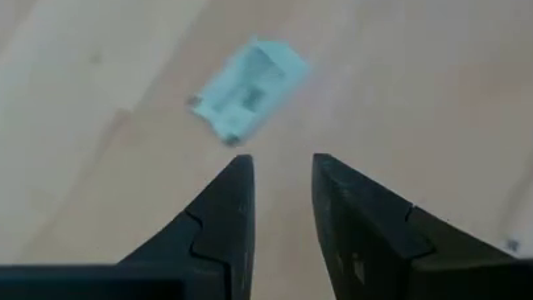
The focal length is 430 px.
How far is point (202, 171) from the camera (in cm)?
22.2
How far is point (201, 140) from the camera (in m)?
0.226
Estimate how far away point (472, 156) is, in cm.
20.6
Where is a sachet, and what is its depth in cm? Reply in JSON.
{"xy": [247, 94], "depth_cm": 22.6}
